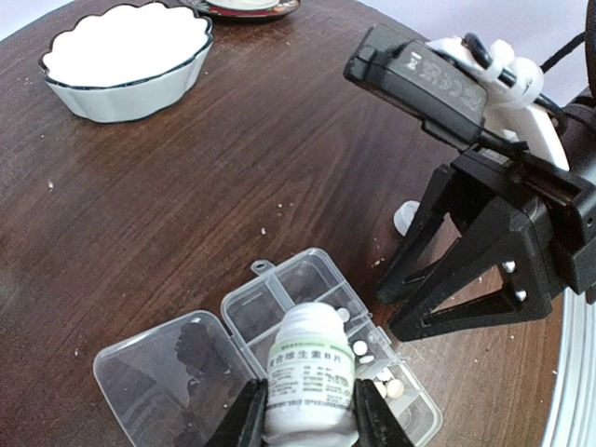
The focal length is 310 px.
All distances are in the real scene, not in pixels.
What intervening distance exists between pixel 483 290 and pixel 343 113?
7.41 inches

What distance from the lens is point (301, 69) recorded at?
10.94 inches

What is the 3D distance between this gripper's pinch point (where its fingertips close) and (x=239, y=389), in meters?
0.067

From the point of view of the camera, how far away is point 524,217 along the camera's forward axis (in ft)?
0.310

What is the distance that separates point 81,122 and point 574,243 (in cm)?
30.5

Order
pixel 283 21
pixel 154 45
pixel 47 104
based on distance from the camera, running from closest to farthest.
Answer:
pixel 47 104
pixel 154 45
pixel 283 21

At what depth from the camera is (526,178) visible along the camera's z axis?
0.349 feet

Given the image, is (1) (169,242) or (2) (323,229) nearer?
(1) (169,242)

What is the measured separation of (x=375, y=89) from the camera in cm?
9.9

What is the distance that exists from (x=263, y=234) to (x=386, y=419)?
0.137 meters

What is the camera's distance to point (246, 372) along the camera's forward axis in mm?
148

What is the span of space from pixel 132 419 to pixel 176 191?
135mm

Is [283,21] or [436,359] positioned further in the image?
[283,21]

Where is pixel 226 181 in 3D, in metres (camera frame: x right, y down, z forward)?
(-0.052, -0.034, 0.198)

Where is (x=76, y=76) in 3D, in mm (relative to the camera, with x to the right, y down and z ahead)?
(-190, -129, 189)

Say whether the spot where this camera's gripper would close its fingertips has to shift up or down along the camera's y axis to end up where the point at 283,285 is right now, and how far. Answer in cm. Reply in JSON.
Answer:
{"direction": "up", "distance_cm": 2.4}

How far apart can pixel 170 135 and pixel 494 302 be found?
225mm

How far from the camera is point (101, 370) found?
0.127 metres

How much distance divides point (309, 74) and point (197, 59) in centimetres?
12.2

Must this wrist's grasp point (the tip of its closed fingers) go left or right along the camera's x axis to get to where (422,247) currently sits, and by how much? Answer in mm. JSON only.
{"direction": "right", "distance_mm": 60}

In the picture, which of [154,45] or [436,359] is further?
[154,45]

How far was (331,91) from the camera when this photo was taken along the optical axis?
27.2cm

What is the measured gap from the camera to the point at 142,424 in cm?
12.1

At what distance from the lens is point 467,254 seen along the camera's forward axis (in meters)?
0.113

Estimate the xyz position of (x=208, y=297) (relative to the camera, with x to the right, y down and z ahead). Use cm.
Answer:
(-5.3, 3.5, 16.2)

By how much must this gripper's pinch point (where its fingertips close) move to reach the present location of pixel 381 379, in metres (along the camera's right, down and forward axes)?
(0.041, 0.029, 0.066)

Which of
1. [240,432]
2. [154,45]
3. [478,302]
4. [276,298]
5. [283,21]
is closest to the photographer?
[240,432]
